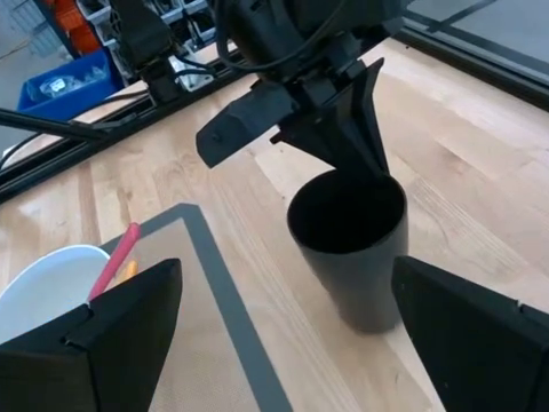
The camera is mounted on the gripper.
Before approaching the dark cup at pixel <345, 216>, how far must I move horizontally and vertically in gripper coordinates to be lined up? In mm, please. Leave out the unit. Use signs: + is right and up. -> 65, -52
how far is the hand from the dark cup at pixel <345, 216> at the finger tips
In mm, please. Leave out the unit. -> 192
